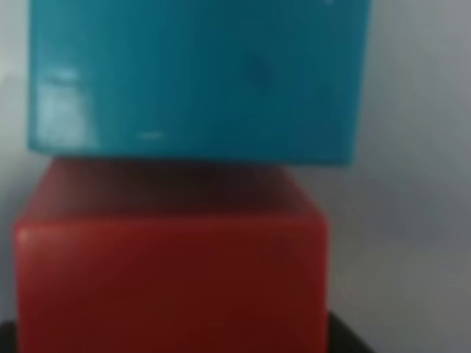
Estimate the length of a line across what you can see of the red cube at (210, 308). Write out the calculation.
Physical size ~ 3.8 cm
Opposite edges: (20, 308), (325, 308)
Size in the image = 325 - 20 = 305 px
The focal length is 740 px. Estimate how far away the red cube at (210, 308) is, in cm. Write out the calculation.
Distance = focal length * physical size / size in the image = 740 * 3.8 / 305 = 9.2 cm
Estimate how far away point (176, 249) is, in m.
0.091
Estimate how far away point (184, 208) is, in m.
0.094
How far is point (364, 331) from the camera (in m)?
0.129
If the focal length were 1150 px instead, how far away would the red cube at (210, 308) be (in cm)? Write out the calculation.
Distance = focal length * physical size / size in the image = 1150 * 3.8 / 305 = 14.3 cm
